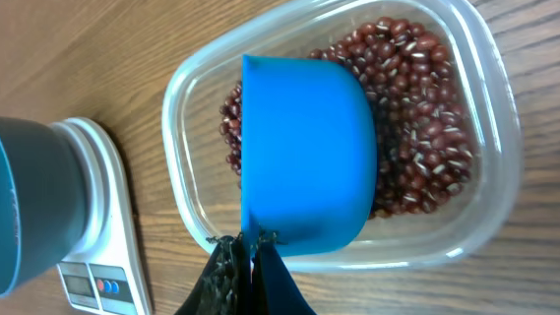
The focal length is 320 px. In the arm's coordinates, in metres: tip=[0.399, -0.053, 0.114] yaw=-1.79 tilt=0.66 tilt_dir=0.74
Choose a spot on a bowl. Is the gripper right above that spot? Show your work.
Bowl: pixel (439, 9)
Where the gripper would land: (361, 182)
Gap right in the image ≈ 0.043 m
Gap up in the image ≈ 0.077 m
Image right, in the arm's axes = (cos(yaw), sin(yaw)) = (cos(-1.79), sin(-1.79)) = (-0.217, -0.976)
Image up, in the arm's axes = (-sin(yaw), cos(yaw)) = (0.976, -0.217)
Move = gap right × image right + gap up × image up = 0.043 × (-0.217, -0.976) + 0.077 × (0.976, -0.217) = (0.066, -0.059) m
New position = tip + move = (0.399, -0.053) + (0.066, -0.059) = (0.465, -0.112) m
Length of the move = √(0.066² + (-0.059)²) = 0.089 m
Lined up (within 0.02 m)? 0.089 ≥ 0.02, so no
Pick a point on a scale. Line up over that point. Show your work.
Scale: pixel (100, 270)
Where the gripper would land: (361, 182)
Gap right in the image ≈ -0.262 m
Gap up in the image ≈ -0.124 m
Image right, in the arm's axes = (cos(yaw), sin(yaw)) = (cos(-1.79), sin(-1.79)) = (-0.217, -0.976)
Image up, in the arm's axes = (-sin(yaw), cos(yaw)) = (0.976, -0.217)
Move = gap right × image right + gap up × image up = -0.262 × (-0.217, -0.976) + (-0.124) × (0.976, -0.217) = (-0.064, 0.283) m
New position = tip + move = (0.399, -0.053) + (-0.064, 0.283) = (0.335, 0.230) m
Length of the move = √((-0.064)² + 0.283²) = 0.290 m
Lined up before moving (within 0.02 m)? 0.290 ≥ 0.02, so no
